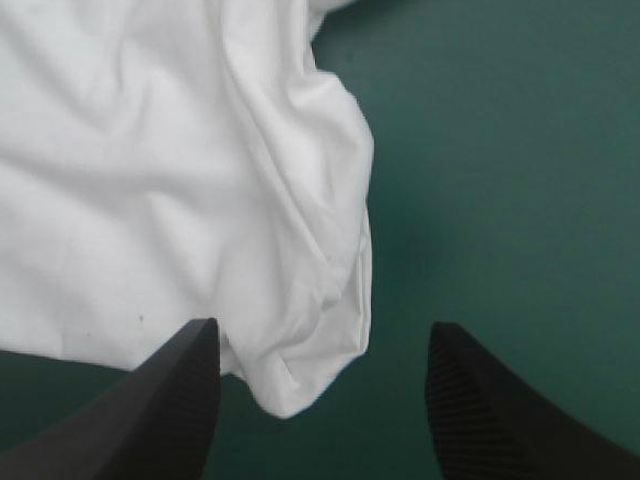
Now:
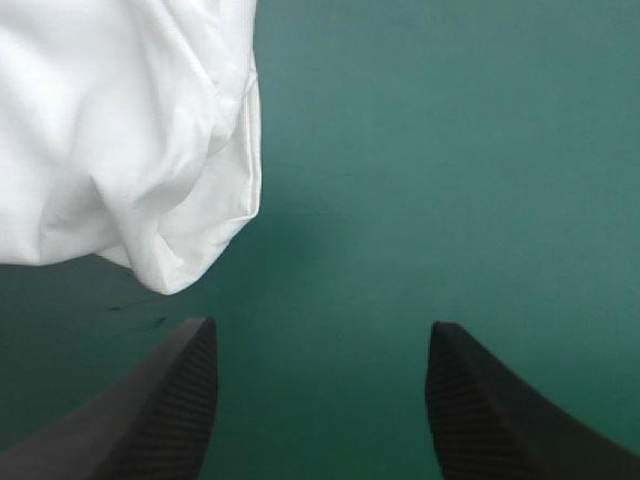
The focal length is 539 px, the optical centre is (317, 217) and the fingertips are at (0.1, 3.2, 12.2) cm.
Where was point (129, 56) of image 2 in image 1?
[260, 218]
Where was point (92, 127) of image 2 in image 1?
[230, 278]
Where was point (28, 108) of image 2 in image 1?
[183, 257]
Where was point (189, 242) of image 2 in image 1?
[306, 369]
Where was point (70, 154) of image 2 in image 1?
[213, 296]
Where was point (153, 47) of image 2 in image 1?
[279, 224]
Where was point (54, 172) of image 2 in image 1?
[200, 308]
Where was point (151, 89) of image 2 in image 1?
[276, 254]
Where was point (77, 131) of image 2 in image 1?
[219, 277]
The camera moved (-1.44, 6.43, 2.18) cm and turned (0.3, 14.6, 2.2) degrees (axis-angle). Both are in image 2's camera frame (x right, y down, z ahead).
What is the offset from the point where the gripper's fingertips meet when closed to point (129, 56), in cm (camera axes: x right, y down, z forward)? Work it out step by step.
Match in image 1: (260, 218)
Lens distortion: small
With the camera's turn undone = (260, 218) rotated by (-0.3, -14.6, -2.2) degrees = (114, 226)
Parallax in y = 226 - 56 = 170 px
Pixels from centre = 226 - 217 = 9 px
Depth = (focal length × move down - pixels from centre × move ahead) / parallax = (539 × 6.43 - 9 × 2.18) / 170 = (3465.77 - 19.62) / 170 = 3446.15 / 170 = 20.3 cm
Right of the camera = (x - centre x) × depth / focal length = (129 - 317) × 20.3 / 539 = -7.1 cm
Down from the camera = (y - centre y) × depth / focal length = (56 - 217) × 20.3 / 539 = -6.1 cm
Offset = (right, down, depth) - fingertips = (-7.1, -6.1, 20.3) - (0.1, 3.2, 12.2) = (-7.2, -9.3, 8.1) cm
Is that point where the fingertips would close? no
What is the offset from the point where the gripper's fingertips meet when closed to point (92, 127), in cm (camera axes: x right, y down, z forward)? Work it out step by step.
Match in image 1: (230, 278)
Lens distortion: small
With the camera's turn undone = (230, 278) rotated by (-0.3, -14.6, -2.2) degrees = (82, 292)
Parallax in y = 292 - 127 = 165 px
Pixels from centre = 292 - 217 = 75 px
Depth = (focal length × move down - pixels from centre × move ahead) / parallax = (539 × 6.43 - 75 × 2.18) / 165 = (3465.77 - 163.5) / 165 = 3302.27 / 165 = 20.0 cm
Right of the camera = (x - centre x) × depth / focal length = (92 - 317) × 20.0 / 539 = -8.3 cm
Down from the camera = (y - centre y) × depth / focal length = (127 - 217) × 20.0 / 539 = -3.3 cm
Offset = (right, down, depth) - fingertips = (-8.3, -3.3, 20.0) - (0.1, 3.2, 12.2) = (-8.4, -6.5, 7.8) cm
Is that point where the fingertips would close? no
